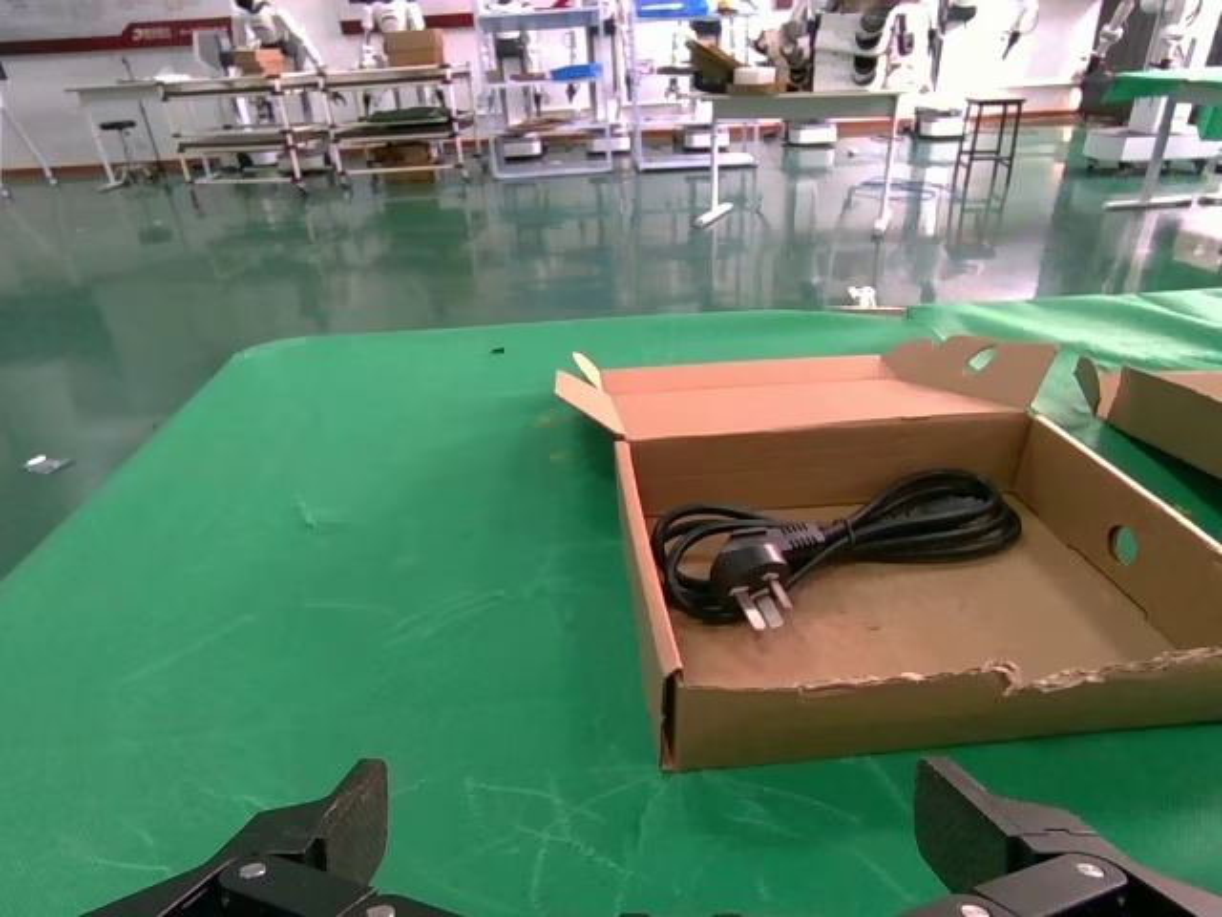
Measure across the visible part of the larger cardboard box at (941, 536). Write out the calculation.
Physical size ≈ 25.0 cm
Endpoints: (629, 565), (1179, 515)
Size in pixels = √((1179 − 629)² + (565 − 515)²) = 552 px
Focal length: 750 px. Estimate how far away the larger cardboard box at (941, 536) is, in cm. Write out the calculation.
Depth = focal length × physical size / size in pixels = 750 × 25.0 / 552 = 34.0 cm
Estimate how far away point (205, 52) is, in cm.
449.6
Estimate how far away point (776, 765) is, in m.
0.29
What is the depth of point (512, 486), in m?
0.49
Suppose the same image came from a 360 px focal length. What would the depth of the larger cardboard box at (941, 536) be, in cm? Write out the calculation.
Depth = focal length × physical size / size in pixels = 360 × 25.0 / 552 = 16.3 cm
